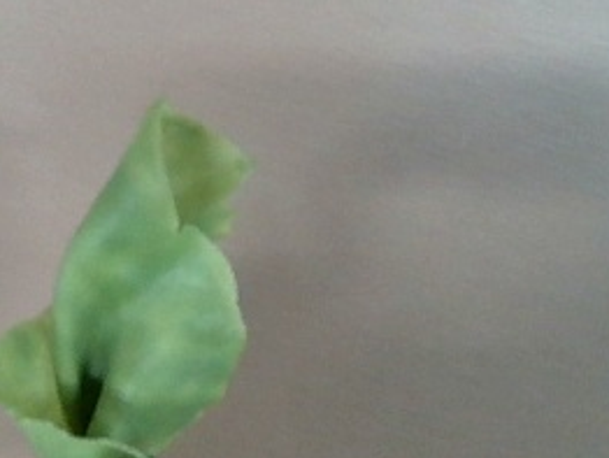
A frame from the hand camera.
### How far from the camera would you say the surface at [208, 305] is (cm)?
13.7 centimeters, roughly.

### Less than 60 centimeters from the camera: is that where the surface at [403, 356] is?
Yes

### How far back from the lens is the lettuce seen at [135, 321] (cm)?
That's 13.6 centimeters.

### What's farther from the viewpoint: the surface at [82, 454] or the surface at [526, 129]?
The surface at [526, 129] is deeper.

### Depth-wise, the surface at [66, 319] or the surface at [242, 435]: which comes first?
Looks like the surface at [66, 319].

